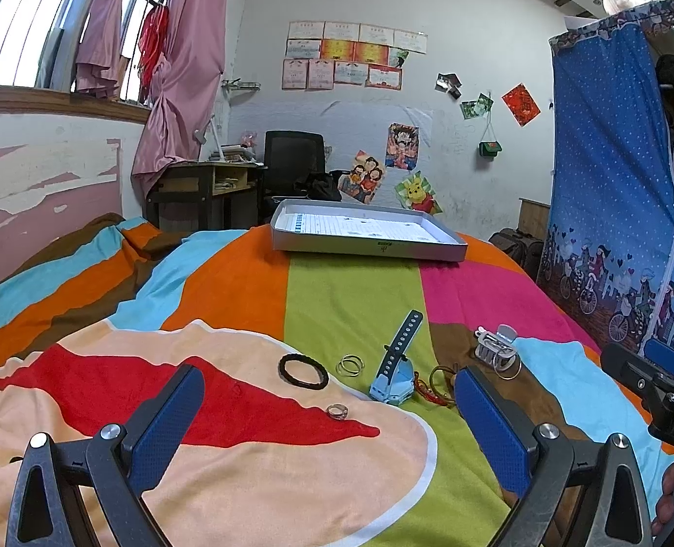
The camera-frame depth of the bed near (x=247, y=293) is 428 mm.
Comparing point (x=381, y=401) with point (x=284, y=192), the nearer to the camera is point (x=381, y=401).
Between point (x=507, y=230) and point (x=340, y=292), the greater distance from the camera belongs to point (x=507, y=230).
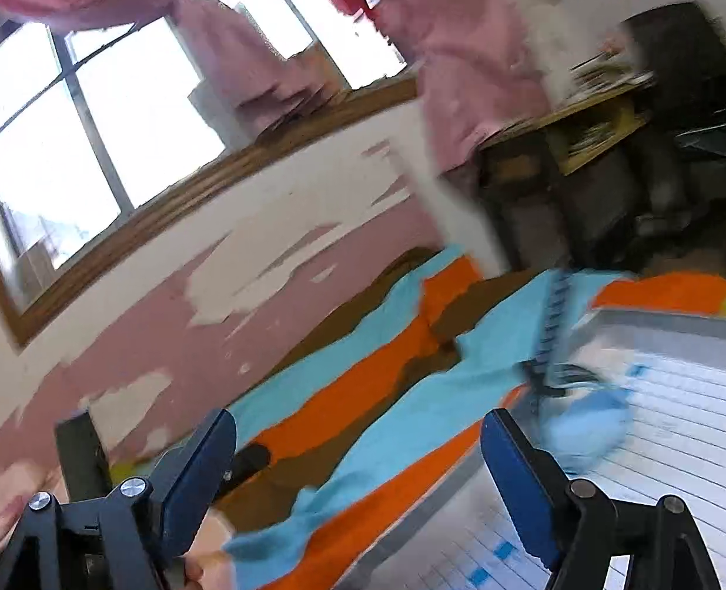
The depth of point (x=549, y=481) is 71 mm.
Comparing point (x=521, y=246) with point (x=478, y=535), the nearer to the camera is point (x=478, y=535).
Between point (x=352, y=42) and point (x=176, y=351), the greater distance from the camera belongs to point (x=352, y=42).
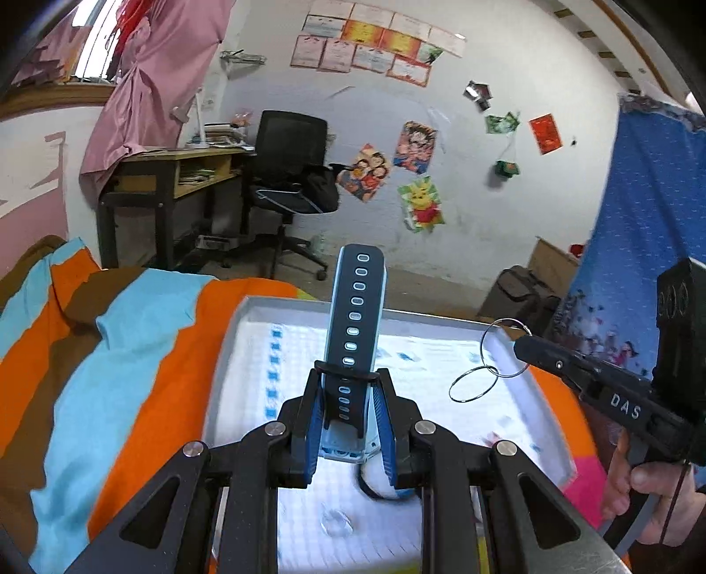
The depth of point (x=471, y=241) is 1989 mm.
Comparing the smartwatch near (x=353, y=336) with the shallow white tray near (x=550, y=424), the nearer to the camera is the smartwatch.
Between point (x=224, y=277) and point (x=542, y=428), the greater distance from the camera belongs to point (x=224, y=277).
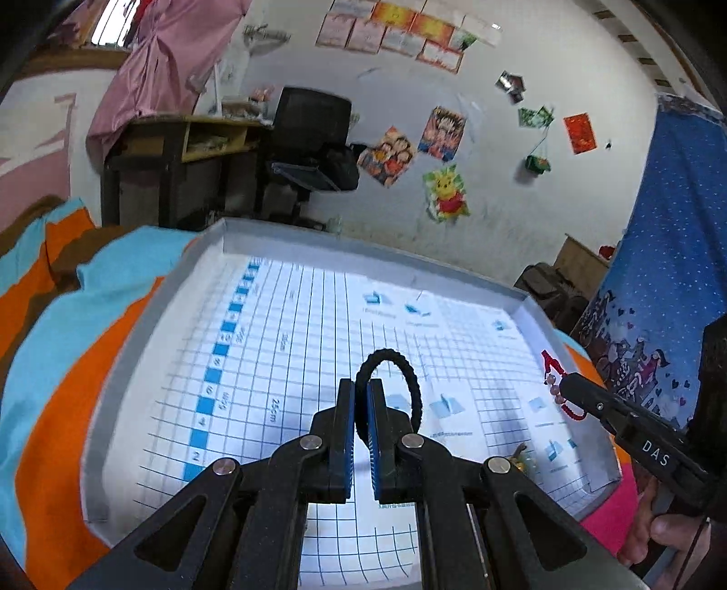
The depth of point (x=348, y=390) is 112 mm.
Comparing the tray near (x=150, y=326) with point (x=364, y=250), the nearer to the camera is the tray near (x=150, y=326).
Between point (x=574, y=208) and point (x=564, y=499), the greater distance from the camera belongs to point (x=574, y=208).
